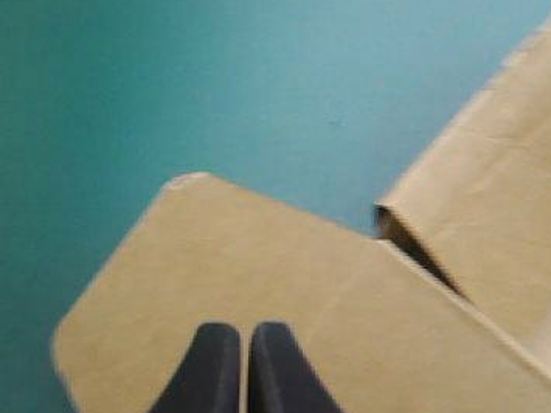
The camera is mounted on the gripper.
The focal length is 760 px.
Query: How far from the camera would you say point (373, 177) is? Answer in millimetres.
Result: 455 millimetres
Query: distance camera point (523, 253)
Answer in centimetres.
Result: 37.6 centimetres
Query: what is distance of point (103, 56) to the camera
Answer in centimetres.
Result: 49.4 centimetres
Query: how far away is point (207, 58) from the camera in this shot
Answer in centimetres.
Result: 49.1 centimetres
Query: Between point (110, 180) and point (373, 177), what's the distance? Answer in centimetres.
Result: 15.7 centimetres
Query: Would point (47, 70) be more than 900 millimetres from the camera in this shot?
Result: no
